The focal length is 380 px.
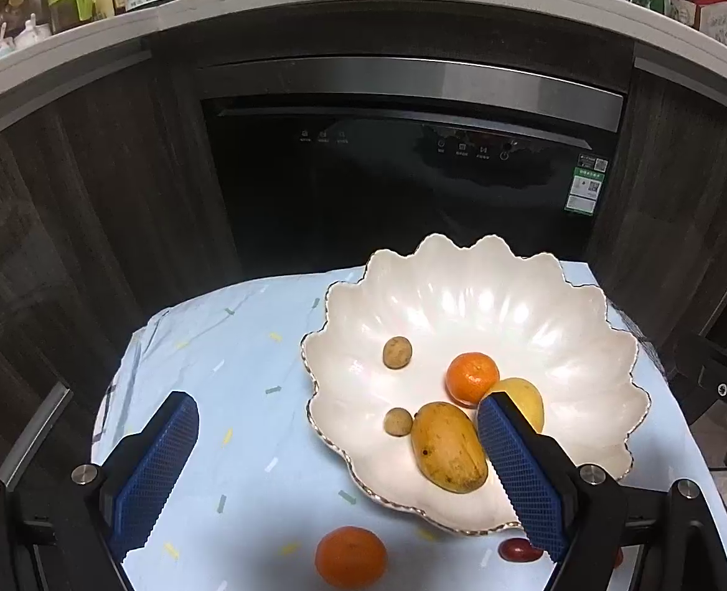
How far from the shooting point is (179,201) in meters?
0.567

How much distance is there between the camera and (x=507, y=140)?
425mm

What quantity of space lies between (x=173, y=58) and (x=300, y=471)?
1.869ft

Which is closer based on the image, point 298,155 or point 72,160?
point 72,160

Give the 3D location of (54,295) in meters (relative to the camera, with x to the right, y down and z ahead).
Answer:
(-0.380, 0.001, 0.360)

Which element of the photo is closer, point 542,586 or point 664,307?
point 542,586

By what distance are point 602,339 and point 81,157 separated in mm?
609

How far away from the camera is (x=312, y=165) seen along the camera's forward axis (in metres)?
0.531

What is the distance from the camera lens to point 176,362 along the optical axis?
0.347 m

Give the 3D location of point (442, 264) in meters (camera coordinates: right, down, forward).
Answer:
(0.079, -0.030, 0.376)

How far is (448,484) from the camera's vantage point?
24.3 cm

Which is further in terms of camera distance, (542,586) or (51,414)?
(51,414)

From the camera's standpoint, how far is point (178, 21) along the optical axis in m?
0.376

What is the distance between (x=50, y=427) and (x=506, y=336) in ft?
1.878

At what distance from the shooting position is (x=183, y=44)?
0.425 m

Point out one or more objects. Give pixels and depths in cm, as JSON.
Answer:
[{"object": "black dishwasher", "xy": [404, 179], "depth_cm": 50.9}, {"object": "tangerine", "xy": [473, 378], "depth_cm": 29.3}, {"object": "yellow lemon", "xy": [526, 397], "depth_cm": 24.9}, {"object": "white scalloped bowl", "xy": [542, 304], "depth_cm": 35.4}, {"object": "mango", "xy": [448, 448], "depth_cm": 25.1}]

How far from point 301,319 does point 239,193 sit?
0.322 m

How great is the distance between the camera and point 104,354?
0.459 metres
